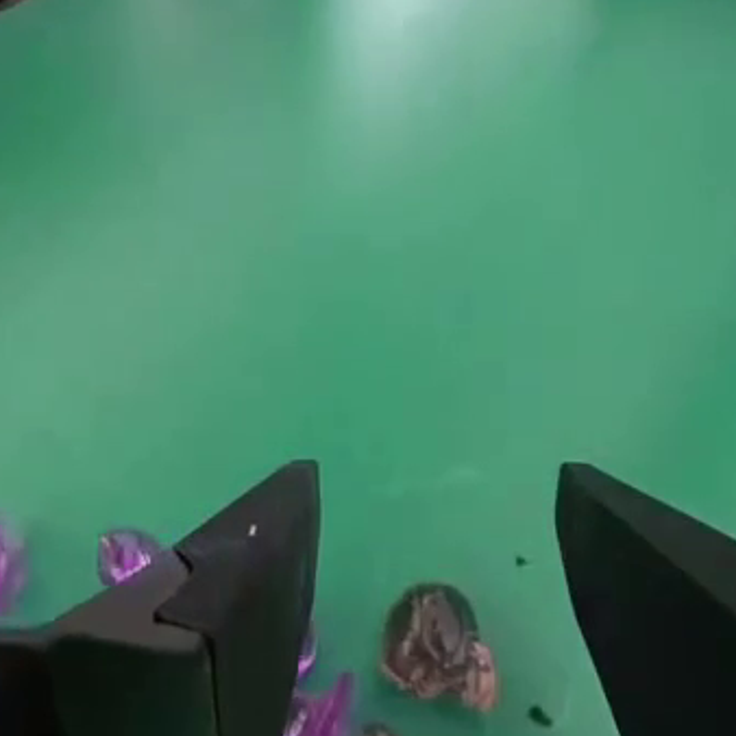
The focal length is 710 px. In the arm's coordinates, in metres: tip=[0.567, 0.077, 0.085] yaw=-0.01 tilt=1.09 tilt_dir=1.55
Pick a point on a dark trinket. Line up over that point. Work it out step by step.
Dark trinket: at (434, 647)
Where the gripper would land: (422, 615)
Offset right in the image: about 0.002 m
Offset up in the image: about -0.006 m
Image right, in the arm's axes = (cos(yaw), sin(yaw)) = (cos(-0.01), sin(-0.01)) = (1.000, -0.010)
Image up, in the arm's axes = (-sin(yaw), cos(yaw)) = (0.010, 1.000)
Move = offset right * image right + offset up * image up = 0.002 * (1.000, -0.010) + (-0.006) * (0.010, 1.000) = (0.002, -0.006) m
New position = tip + move = (0.567, 0.077) + (0.002, -0.006) = (0.569, 0.071) m
Length of the move = sqrt(0.002^2 + (-0.006)^2) = 0.006 m
Lined up before the move (within 0.02 m)? 0.006 < 0.02, so yes
